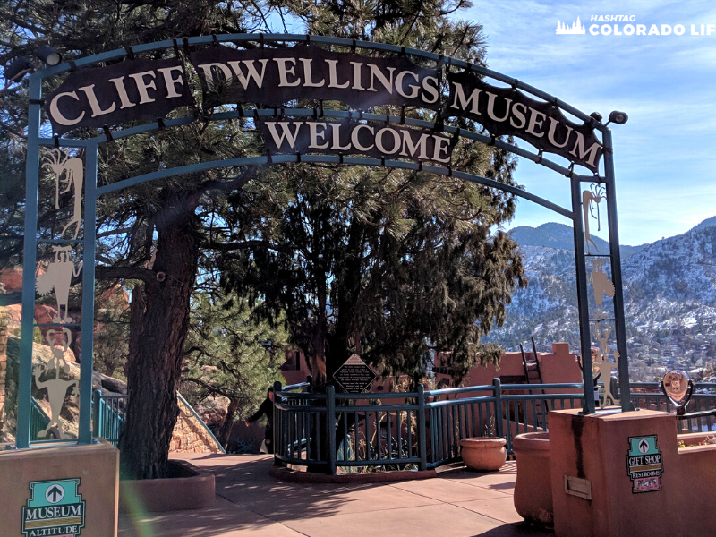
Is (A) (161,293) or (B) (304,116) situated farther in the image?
(A) (161,293)

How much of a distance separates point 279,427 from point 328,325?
4347 mm

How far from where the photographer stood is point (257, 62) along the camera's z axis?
20.7 ft

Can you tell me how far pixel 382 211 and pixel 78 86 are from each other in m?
5.15

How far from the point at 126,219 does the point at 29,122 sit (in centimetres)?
520

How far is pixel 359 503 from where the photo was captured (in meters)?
7.84

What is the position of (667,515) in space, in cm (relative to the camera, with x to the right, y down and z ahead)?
(277, 221, 595)

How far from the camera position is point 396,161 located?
712 centimetres

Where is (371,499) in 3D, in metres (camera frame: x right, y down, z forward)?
(0.17, 2.83, 8.03)

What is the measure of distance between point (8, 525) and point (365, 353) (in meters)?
10.8

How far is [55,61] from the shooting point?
17.1 feet

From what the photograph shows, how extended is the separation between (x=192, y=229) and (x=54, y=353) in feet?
15.0

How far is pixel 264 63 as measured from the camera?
6337 mm

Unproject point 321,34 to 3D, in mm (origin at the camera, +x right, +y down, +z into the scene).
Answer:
(-492, -3169, 8866)

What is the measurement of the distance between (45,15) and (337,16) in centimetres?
411

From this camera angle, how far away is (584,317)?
677 centimetres

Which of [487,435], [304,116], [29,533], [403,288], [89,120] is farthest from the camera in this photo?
[403,288]

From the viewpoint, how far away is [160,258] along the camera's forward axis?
9.25 m

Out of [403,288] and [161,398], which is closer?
[161,398]

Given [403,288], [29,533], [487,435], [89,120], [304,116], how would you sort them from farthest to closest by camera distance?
[403,288]
[487,435]
[304,116]
[89,120]
[29,533]

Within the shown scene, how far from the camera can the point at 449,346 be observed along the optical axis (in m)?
15.0

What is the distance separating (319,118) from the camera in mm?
6969

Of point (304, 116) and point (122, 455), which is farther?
point (122, 455)
